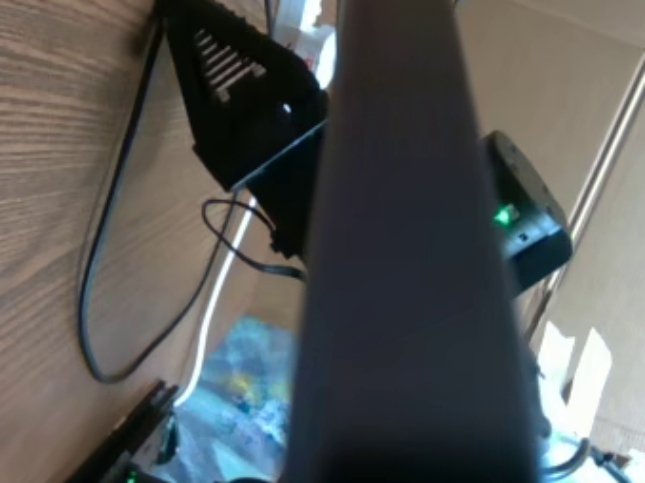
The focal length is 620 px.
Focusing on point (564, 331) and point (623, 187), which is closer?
point (623, 187)

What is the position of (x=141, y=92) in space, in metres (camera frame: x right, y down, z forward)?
(-0.096, -0.080, 0.333)

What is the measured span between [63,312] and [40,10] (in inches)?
6.67

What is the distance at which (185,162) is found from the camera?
446mm

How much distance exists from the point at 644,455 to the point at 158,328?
869 millimetres

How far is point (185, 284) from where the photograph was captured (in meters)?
0.566

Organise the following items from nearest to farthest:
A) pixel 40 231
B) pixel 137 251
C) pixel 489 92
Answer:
pixel 40 231
pixel 137 251
pixel 489 92

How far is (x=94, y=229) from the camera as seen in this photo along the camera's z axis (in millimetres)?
340

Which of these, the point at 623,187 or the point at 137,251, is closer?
the point at 137,251

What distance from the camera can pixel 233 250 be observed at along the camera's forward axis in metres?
0.656

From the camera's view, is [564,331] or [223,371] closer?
[564,331]

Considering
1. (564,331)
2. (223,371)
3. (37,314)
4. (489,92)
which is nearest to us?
(37,314)

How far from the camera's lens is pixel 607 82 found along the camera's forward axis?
87.9 cm

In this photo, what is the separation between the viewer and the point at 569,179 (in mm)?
920

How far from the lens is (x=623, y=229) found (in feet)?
3.032

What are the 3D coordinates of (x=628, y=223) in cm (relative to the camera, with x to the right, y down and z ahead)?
(46.9, -2.8, 92.2)

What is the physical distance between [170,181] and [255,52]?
6.17 inches

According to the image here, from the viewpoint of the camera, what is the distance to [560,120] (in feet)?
2.956

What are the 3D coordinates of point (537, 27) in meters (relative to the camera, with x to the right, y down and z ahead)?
(0.311, -0.310, 0.876)

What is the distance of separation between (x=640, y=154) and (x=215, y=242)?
0.653 meters

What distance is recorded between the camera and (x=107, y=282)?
388mm

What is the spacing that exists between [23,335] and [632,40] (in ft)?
2.877

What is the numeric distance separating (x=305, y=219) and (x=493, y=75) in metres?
0.684
